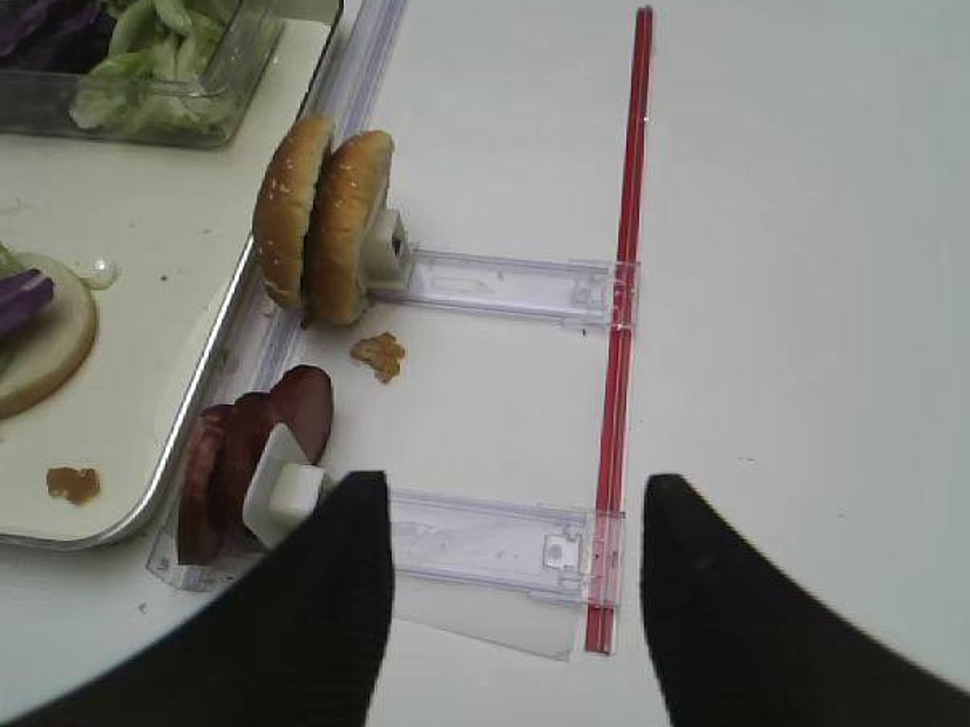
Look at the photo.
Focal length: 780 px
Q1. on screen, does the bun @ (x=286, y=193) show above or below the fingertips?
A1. Above

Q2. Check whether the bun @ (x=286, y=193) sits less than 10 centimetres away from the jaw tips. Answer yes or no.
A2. No

